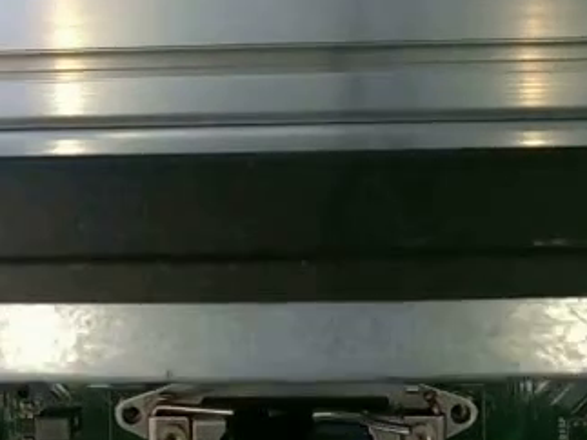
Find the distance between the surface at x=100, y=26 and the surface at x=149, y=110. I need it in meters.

About 0.032 meters apart.

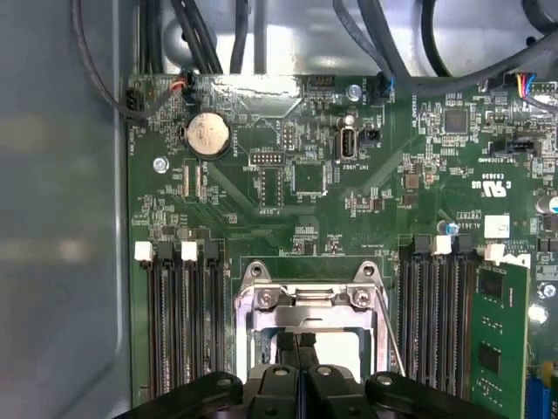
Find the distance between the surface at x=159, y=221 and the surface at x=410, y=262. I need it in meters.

About 0.125 meters apart.

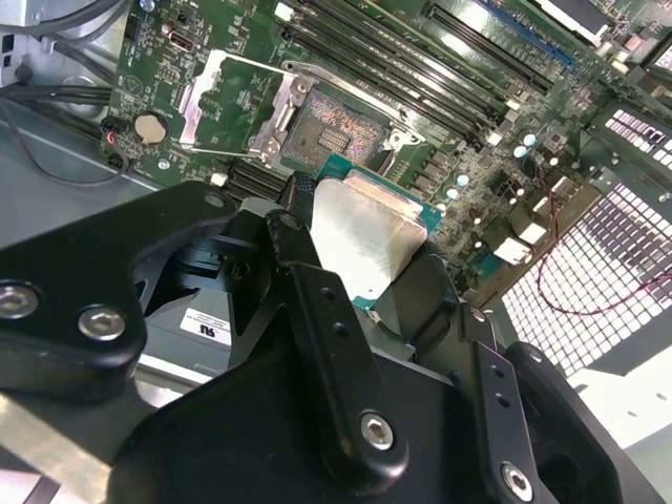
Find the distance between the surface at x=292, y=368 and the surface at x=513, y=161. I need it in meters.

About 0.266 meters apart.

